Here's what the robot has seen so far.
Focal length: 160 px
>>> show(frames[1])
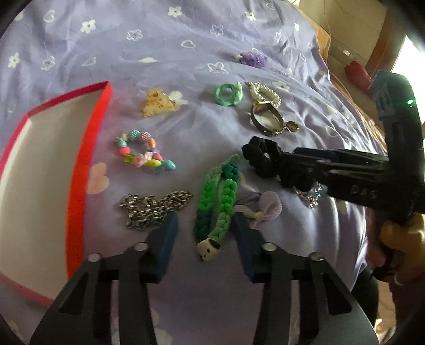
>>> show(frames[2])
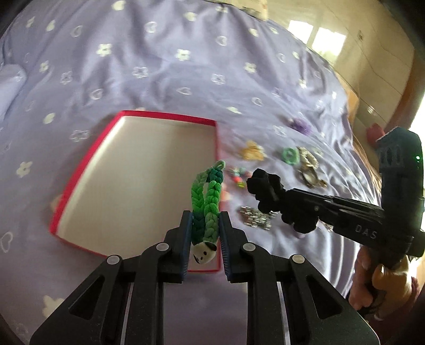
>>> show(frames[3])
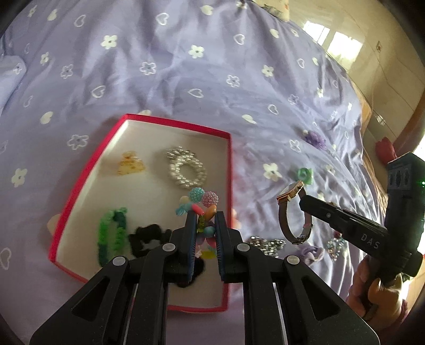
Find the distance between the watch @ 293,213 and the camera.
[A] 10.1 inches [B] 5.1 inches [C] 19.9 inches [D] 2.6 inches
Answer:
[A] 10.1 inches
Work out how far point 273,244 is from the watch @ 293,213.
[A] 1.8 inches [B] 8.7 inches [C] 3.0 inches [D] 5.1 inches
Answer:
[C] 3.0 inches
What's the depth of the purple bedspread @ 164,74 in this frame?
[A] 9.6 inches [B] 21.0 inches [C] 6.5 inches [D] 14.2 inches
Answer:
[D] 14.2 inches
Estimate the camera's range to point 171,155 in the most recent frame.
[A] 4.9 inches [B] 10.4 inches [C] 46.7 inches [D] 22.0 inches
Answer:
[B] 10.4 inches
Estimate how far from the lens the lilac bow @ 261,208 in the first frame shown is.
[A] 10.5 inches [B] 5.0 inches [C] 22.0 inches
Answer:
[B] 5.0 inches
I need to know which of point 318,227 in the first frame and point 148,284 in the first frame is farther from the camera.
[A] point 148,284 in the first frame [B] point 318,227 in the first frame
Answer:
[B] point 318,227 in the first frame
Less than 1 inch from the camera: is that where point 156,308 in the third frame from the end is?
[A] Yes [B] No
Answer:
[B] No
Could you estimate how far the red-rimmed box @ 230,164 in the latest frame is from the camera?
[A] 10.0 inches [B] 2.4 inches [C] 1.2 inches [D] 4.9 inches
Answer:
[A] 10.0 inches
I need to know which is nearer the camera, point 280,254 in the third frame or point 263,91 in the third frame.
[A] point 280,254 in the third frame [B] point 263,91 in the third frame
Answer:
[A] point 280,254 in the third frame
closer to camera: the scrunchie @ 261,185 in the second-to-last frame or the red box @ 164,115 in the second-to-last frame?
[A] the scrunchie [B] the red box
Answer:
[A] the scrunchie
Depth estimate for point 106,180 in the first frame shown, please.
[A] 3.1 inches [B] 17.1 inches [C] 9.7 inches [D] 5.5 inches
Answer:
[D] 5.5 inches
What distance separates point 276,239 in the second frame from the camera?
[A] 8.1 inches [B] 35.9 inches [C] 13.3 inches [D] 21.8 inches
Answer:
[A] 8.1 inches
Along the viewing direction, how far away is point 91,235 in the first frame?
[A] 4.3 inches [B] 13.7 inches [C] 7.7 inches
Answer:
[A] 4.3 inches
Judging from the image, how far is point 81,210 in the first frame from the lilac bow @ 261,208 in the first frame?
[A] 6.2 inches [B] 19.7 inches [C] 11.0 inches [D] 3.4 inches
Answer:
[A] 6.2 inches
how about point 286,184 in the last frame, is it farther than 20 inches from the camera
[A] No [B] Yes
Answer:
[A] No
